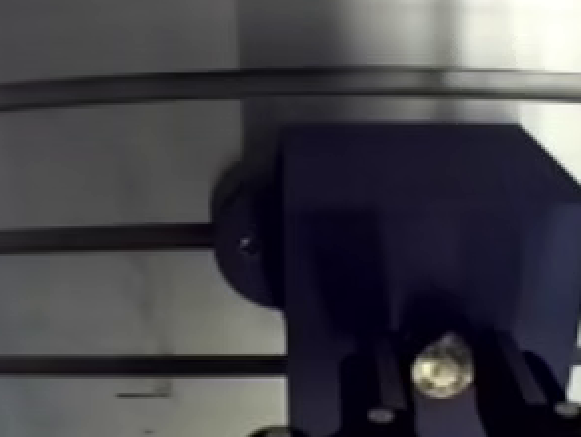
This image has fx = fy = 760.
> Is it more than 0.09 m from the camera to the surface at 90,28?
Yes
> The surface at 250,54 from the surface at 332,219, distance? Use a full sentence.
The distance of the surface at 250,54 from the surface at 332,219 is about 0.08 m.
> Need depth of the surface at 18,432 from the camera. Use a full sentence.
Looking through the camera, the surface at 18,432 is about 0.28 m away.
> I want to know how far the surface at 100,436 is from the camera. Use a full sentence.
From the viewpoint of this photo, the surface at 100,436 is 0.28 m away.
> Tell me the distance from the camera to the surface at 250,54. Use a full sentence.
The camera sees the surface at 250,54 at a depth of 0.22 m.
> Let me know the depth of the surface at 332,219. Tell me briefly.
The surface at 332,219 sits 0.17 m from the camera.
